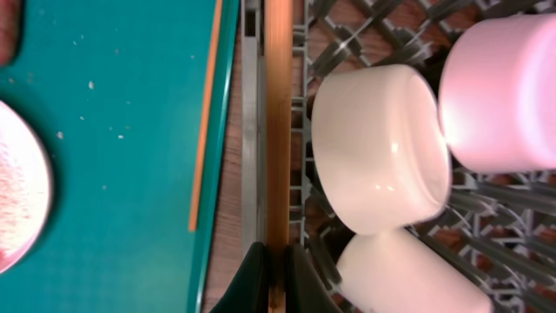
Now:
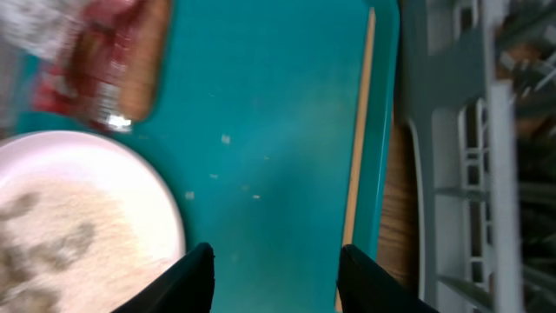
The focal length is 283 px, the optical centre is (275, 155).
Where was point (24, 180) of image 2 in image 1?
out of view
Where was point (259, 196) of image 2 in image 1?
[124, 137]
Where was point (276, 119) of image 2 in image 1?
[138, 68]
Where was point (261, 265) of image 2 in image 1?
[127, 196]
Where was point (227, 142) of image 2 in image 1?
[93, 88]
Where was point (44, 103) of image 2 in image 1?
out of view
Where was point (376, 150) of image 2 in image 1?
[223, 99]
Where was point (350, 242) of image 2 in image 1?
[203, 176]
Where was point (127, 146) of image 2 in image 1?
out of view
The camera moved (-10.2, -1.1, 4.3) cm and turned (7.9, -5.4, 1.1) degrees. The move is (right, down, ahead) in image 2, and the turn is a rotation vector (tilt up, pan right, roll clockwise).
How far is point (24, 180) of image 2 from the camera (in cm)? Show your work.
Match in image 1: out of view, so can't triangulate
Estimated depth ≈ 21.9 cm
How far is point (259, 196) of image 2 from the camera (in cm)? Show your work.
Match in image 1: (124, 137)
Lens distortion: small
With the camera's turn undone = (124, 137) rotated by (-7.9, 5.4, -1.1) degrees = (157, 179)
Parallax in x = 157 - 259 = -102 px
Pixels from centre = 157 - 275 = -118 px
Depth = (focal length * move right - pixels from centre * move ahead) / parallax = (283 * (-10.2) - (-118) * 4.3) / (-102) = (-2886.6 - (-507.4)) / (-102) = -2379.2 / (-102) = 23.3 cm
